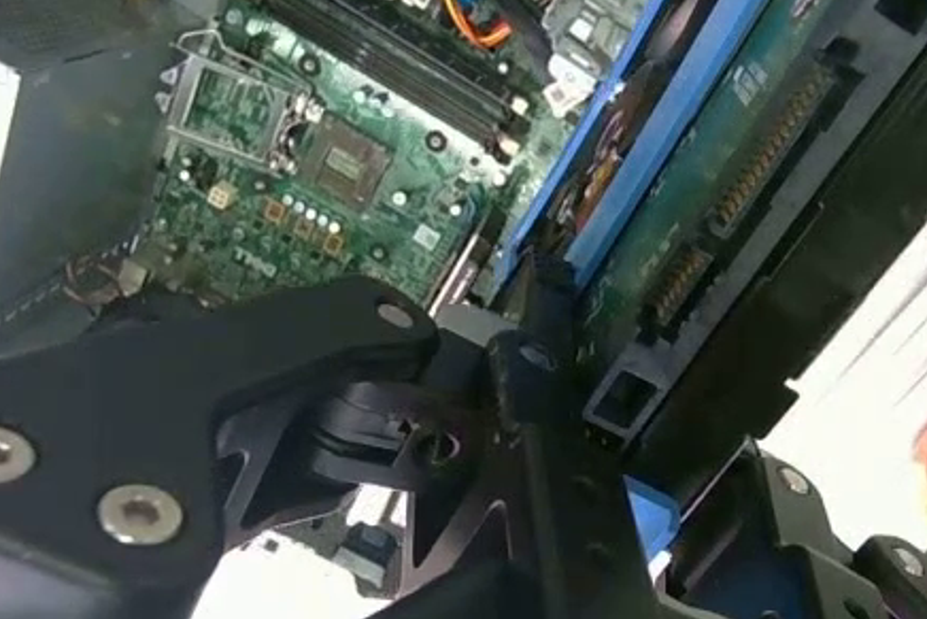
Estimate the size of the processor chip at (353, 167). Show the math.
True size ~ 4.0 cm
Edge pixels: (312, 147), (378, 180)
Apparent size = sqrt((378 - 312)**2 + (180 - 147)**2) = 74 px
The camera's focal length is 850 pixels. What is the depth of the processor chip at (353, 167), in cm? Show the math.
Depth = focal length * true size / apparent size = 850 * 4.0 / 74 = 45.9 cm
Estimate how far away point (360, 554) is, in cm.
41.4
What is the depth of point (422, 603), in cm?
8.0
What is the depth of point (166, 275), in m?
0.501
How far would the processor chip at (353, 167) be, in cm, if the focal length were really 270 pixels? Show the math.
Depth = focal length * true size / apparent size = 270 * 4.0 / 74 = 14.6 cm
